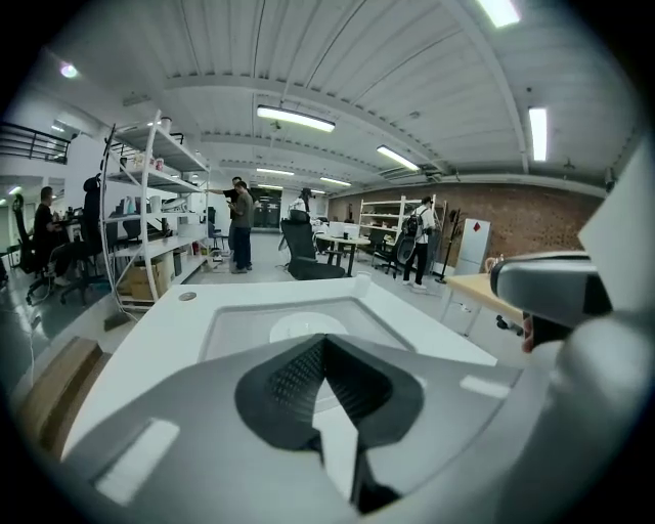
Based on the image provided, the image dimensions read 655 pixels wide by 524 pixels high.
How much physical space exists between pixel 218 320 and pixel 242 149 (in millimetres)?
4357

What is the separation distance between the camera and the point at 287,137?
2.598 metres

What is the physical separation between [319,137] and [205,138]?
2.316 meters

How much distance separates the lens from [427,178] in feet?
10.005

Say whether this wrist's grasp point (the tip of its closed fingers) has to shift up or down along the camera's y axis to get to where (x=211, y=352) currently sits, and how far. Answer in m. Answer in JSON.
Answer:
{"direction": "down", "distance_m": 0.090}

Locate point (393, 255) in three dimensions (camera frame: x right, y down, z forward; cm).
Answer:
(136.9, -11.2, 301.3)

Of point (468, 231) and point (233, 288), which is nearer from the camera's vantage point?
point (233, 288)

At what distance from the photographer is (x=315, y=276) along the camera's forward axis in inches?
52.99

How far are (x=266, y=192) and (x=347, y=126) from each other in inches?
126.09

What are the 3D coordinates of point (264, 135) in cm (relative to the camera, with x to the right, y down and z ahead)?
(-125.6, -253.0, 247.1)

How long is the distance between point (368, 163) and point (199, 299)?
14.392 feet

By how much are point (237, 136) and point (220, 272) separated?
8.910 ft

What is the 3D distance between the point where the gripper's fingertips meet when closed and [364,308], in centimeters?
26.8

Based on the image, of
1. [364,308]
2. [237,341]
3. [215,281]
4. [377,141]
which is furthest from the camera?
[377,141]

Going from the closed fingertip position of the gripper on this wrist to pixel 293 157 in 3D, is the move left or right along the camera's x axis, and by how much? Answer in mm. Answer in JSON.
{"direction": "left", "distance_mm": 894}

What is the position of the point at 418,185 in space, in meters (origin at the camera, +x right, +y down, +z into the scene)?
(2.422, -2.000, 3.506)

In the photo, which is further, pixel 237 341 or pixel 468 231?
pixel 468 231

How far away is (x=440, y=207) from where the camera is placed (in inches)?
115.87

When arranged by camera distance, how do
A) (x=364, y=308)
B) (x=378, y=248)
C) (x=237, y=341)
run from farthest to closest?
(x=378, y=248) → (x=364, y=308) → (x=237, y=341)

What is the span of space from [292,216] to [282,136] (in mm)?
2394

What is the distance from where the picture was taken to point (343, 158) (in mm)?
3338

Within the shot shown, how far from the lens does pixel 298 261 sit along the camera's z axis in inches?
52.18

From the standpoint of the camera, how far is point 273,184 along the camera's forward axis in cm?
432.6

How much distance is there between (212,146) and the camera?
2.591 meters

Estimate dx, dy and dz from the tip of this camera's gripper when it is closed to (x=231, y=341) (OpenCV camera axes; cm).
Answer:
(-16.9, 8.3, 10.9)

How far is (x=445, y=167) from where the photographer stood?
2511mm

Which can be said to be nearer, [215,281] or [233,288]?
[233,288]
